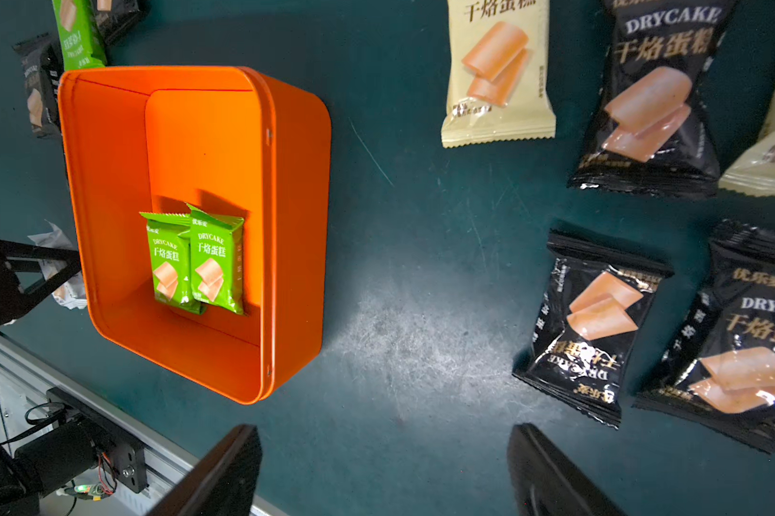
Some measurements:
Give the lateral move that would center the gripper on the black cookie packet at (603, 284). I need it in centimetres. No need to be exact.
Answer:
Right by 10 centimetres.
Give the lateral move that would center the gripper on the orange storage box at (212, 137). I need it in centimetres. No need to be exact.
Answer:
Left by 13 centimetres.
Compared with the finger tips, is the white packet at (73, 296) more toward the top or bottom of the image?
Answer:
Top.
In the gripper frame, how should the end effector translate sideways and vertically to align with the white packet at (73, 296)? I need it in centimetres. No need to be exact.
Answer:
Left by 31 centimetres, down by 8 centimetres.
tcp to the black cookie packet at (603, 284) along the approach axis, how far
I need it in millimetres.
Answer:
72 millimetres.
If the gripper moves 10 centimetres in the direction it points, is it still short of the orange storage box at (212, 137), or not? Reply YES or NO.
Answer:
YES.
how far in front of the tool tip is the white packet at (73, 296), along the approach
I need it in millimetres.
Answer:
213 millimetres.
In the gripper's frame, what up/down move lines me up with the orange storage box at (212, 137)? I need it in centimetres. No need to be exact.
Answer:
Up by 6 centimetres.
